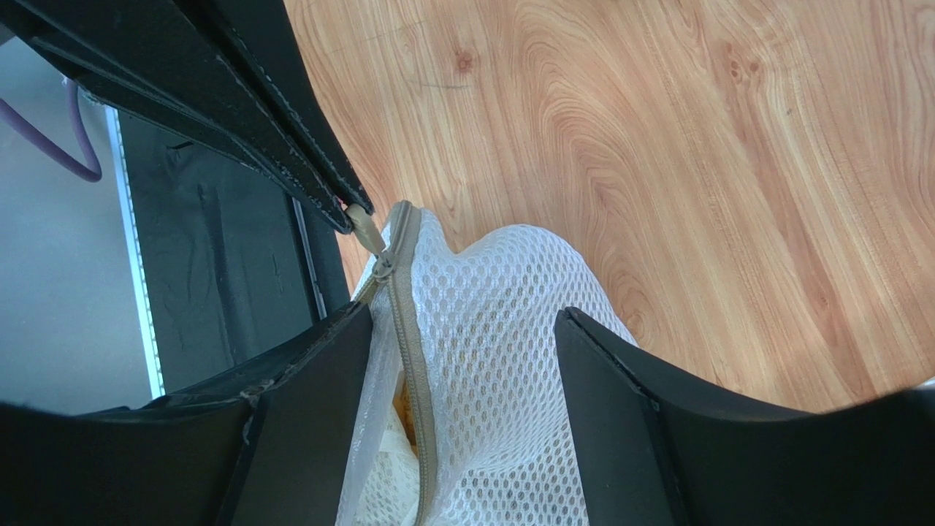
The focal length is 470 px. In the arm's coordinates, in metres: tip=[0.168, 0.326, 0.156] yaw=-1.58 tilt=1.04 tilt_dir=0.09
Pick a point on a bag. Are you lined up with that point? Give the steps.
Bag: at (465, 305)
Spot straight below the gripper: (459, 315)
Offset right in the image ≈ 0.002 m
Offset up in the image ≈ 0.003 m
Image right, in the arm's axes = (cos(yaw), sin(yaw)) = (cos(-1.58), sin(-1.58)) = (-0.009, -1.000)
Image up, in the arm's axes = (-sin(yaw), cos(yaw)) = (1.000, -0.009)
Move = offset right × image right + offset up × image up = 0.002 × (-0.009, -1.000) + 0.003 × (1.000, -0.009) = (0.003, -0.002) m
Target = tip + move = (0.168, 0.326) + (0.003, -0.002) = (0.171, 0.324) m
Length of the move = √(0.003² + (-0.002)²) = 0.004 m
Lined up (within 0.02 m)? 0.004 < 0.02, so yes
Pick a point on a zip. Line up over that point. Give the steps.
Zip: at (391, 275)
Spot straight below the gripper: (459, 315)
Offset right in the image ≈ -0.018 m
Offset up in the image ≈ 0.012 m
Image right, in the arm's axes = (cos(yaw), sin(yaw)) = (cos(-1.58), sin(-1.58)) = (-0.009, -1.000)
Image up, in the arm's axes = (-sin(yaw), cos(yaw)) = (1.000, -0.009)
Move = offset right × image right + offset up × image up = -0.018 × (-0.009, -1.000) + 0.012 × (1.000, -0.009) = (0.012, 0.018) m
Target = tip + move = (0.168, 0.326) + (0.012, 0.018) = (0.180, 0.344) m
Length of the move = √(0.012² + 0.018²) = 0.022 m
Already lined up (within 0.02 m)? 0.022 ≥ 0.02, so no
